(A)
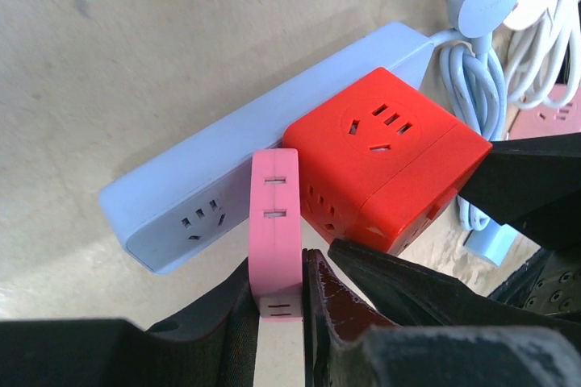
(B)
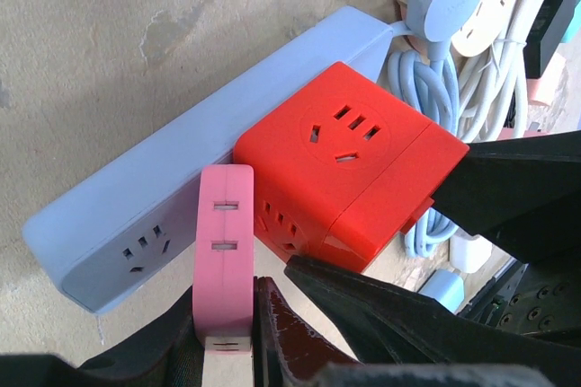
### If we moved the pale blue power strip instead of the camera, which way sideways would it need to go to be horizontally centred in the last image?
right

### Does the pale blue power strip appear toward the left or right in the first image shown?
left

